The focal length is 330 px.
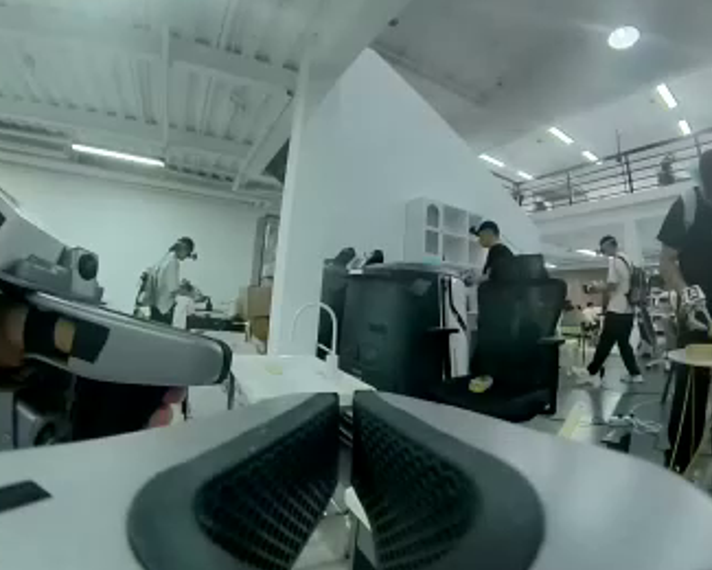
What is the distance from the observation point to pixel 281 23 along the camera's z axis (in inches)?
69.94

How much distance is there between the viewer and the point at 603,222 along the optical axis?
17.681ft

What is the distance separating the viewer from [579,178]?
19.789 ft

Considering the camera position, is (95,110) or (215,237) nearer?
(95,110)

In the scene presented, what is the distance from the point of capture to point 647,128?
5.024 metres

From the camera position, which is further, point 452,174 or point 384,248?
point 452,174

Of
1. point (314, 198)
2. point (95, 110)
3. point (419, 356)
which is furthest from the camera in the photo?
point (95, 110)

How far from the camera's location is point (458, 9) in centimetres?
418.1

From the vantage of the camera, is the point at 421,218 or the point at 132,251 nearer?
the point at 421,218

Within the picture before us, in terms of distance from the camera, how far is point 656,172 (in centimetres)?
466.0

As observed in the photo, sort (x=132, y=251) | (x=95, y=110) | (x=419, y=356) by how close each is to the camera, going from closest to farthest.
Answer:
(x=419, y=356), (x=95, y=110), (x=132, y=251)

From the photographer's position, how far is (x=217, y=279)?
4.767 meters

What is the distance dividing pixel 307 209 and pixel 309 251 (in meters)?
0.266

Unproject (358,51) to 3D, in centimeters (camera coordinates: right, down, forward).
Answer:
(1.8, -145.7, 175.5)

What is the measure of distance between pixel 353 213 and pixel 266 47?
1.594m

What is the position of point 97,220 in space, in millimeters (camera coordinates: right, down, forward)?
(-3741, -812, 3980)

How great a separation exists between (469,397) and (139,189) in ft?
16.429

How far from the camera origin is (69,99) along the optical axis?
259.5cm

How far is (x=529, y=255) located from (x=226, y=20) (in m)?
2.490

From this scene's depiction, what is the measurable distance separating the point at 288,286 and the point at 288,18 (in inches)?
69.98

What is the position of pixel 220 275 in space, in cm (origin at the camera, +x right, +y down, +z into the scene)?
(-204.4, -11.3, 478.1)

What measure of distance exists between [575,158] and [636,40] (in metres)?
3.248

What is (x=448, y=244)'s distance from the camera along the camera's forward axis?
137.37 inches
